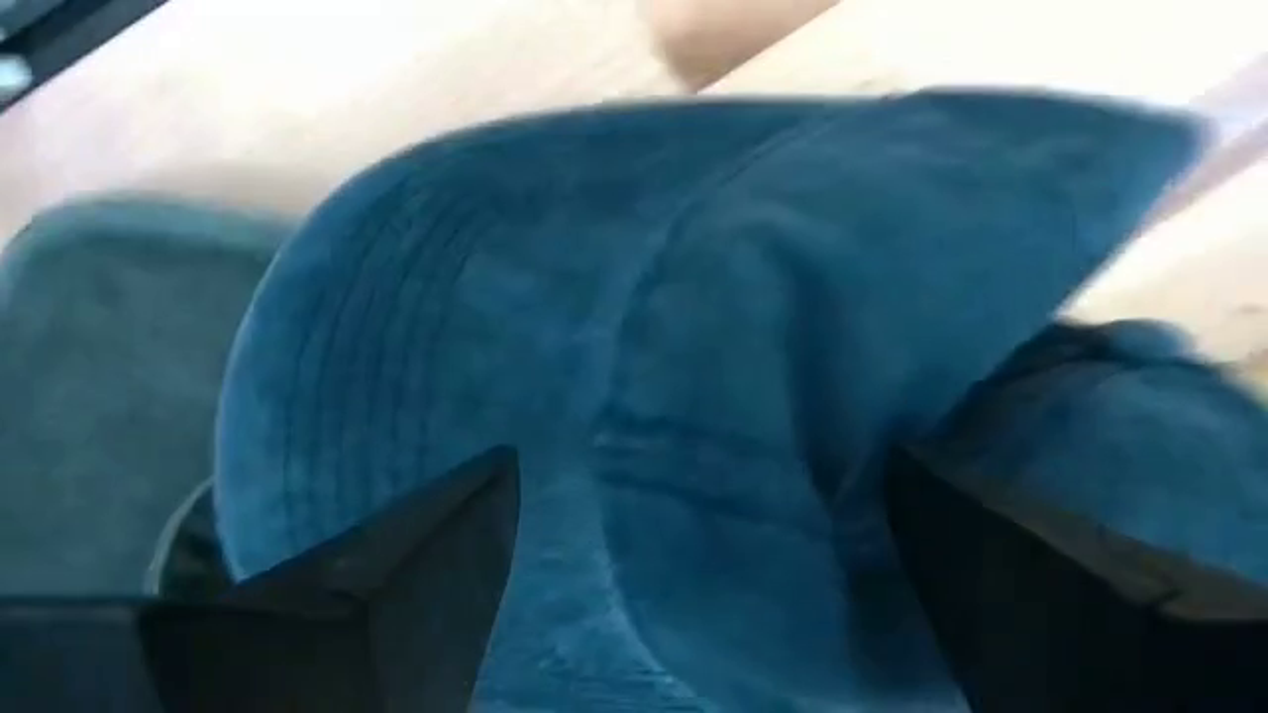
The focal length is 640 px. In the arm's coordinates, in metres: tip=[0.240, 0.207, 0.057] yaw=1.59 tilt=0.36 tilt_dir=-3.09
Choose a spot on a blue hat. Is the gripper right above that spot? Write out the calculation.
Blue hat: pixel (724, 365)
Going straight down, the gripper lands at: (696, 470)
Error right in the picture ≈ 0.005 m
Error up in the picture ≈ 0.018 m
Picture right, in the arm's axes = (cos(yaw), sin(yaw)) = (cos(1.59), sin(1.59)) = (-0.019, 1.000)
Picture up, in the arm's axes = (-sin(yaw), cos(yaw)) = (-1.000, -0.019)
Move = error right × picture right + error up × picture up = 0.005 × (-0.019, 1.000) + 0.018 × (-1.000, -0.019) = (-0.018, 0.005) m
Target = tip + move = (0.240, 0.207) + (-0.018, 0.005) = (0.222, 0.212) m
Length of the move = √((-0.018)² + 0.005²) = 0.019 m
Lined up (within 0.02 m)? 0.019 < 0.02, so yes
